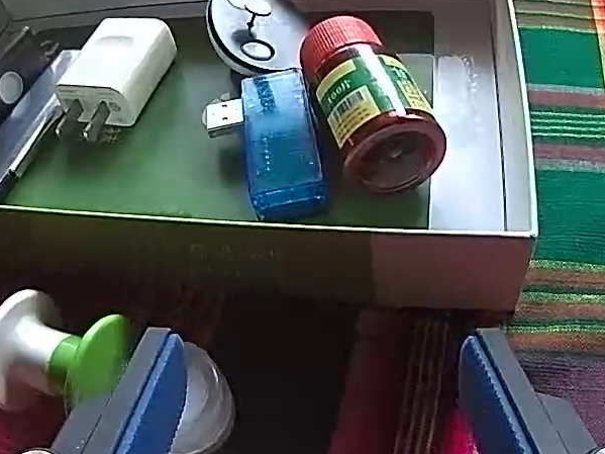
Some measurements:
**Of the white charger at pixel [121, 63] and the green box at pixel [459, 241], which sits deeper in the scene?**
The white charger.

**Find the distance between the green box at pixel [459, 241] and the white charger at pixel [121, 63].**
14.2 cm.

**If you measured the white charger at pixel [121, 63] with a tape, what would you get along its longest side?**
5.6 cm.

